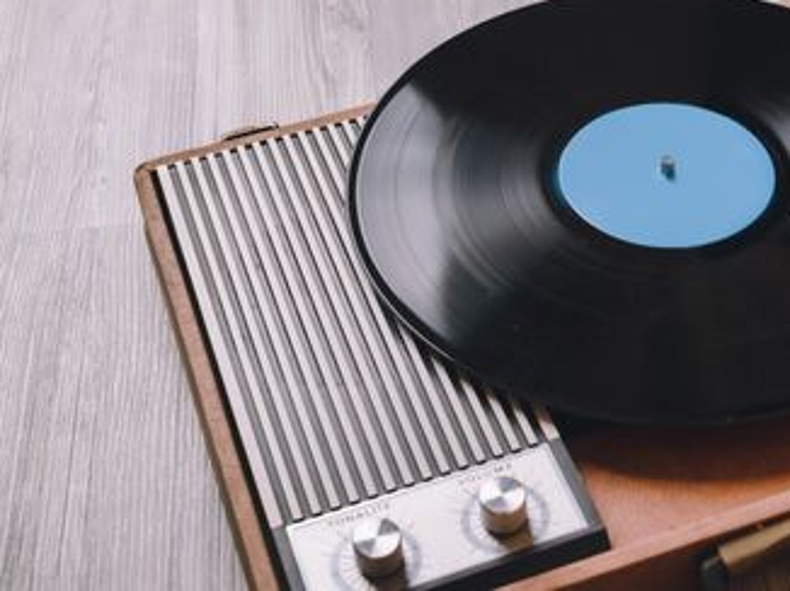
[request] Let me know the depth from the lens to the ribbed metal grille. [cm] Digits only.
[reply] 100.7
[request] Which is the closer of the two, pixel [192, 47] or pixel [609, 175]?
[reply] pixel [609, 175]
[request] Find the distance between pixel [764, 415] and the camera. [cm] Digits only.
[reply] 95.4
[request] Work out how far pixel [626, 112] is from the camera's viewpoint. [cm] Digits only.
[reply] 108.3
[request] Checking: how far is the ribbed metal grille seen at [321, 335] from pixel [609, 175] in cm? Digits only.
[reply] 15.8
